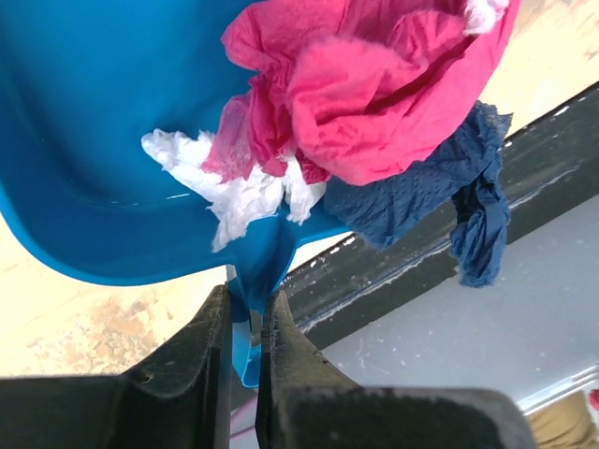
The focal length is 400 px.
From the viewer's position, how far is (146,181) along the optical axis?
0.113m

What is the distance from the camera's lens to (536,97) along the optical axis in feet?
0.977

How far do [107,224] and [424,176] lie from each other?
0.082 metres

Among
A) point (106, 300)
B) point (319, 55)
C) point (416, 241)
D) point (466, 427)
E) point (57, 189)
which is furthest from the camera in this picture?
point (416, 241)

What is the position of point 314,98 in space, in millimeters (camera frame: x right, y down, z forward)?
(3, -22, 70)

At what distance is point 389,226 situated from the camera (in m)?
0.104

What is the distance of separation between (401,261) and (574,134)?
0.164 metres

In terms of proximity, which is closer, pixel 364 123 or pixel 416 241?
pixel 364 123

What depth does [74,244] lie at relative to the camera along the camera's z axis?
0.090 meters

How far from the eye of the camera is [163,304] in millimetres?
312

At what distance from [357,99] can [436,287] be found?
1.159ft

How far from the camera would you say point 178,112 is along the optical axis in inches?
4.17

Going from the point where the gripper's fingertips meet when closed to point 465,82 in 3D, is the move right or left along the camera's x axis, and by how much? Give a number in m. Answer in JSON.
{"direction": "right", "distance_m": 0.048}

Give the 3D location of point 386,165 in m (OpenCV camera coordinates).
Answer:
(0.016, -0.011, 0.076)

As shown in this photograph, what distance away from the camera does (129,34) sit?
0.305 ft

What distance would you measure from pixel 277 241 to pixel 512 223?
0.316 m

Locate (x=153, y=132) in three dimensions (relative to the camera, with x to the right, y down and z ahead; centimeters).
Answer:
(-3.6, -2.3, 9.8)

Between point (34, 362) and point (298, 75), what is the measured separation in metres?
0.350

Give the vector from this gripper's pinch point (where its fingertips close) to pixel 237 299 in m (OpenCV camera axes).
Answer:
(-0.001, -0.003, -0.025)

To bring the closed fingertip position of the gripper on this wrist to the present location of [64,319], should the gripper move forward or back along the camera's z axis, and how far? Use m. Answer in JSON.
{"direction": "forward", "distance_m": 0.144}

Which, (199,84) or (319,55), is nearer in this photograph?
(319,55)

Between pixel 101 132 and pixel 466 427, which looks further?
pixel 101 132

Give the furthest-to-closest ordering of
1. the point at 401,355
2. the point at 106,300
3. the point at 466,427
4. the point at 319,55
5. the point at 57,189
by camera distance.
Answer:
the point at 401,355 > the point at 106,300 > the point at 57,189 > the point at 319,55 > the point at 466,427

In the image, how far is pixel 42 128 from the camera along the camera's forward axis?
0.091 m

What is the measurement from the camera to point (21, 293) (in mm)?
266

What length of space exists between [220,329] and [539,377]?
0.648m

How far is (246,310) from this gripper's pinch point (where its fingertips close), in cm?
2.9
